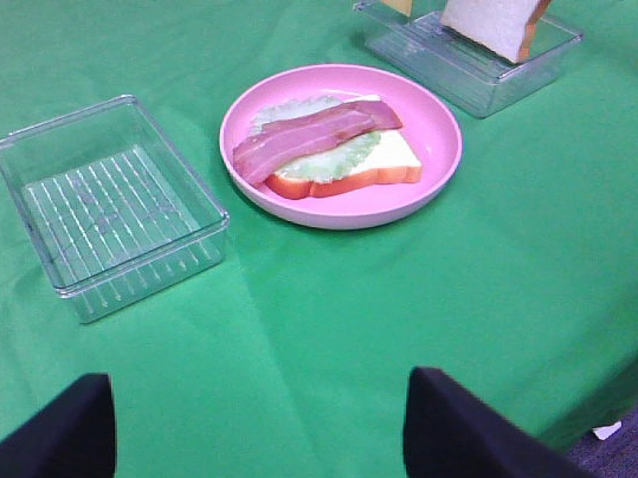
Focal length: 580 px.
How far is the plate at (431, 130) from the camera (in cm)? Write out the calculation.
Real size ≈ 20.7 cm
Edge pixels: (220, 146), (461, 146)
Apparent size = 461 - 220 = 241 px
Depth = focal length × real size / apparent size = 580 × 20.7 / 241 = 49.8 cm
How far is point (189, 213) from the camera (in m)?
0.498
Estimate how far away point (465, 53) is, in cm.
64.3
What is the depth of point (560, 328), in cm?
41.5
